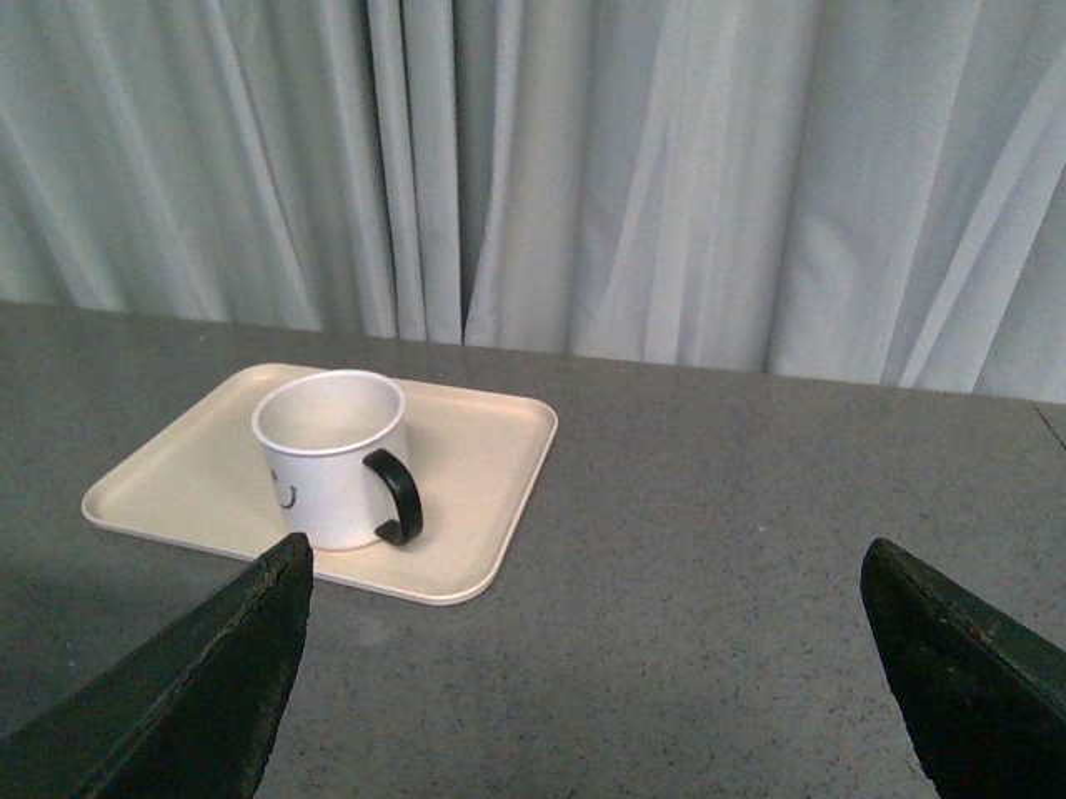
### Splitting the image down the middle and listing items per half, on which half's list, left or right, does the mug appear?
Left.

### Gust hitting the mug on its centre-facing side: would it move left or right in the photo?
Left.

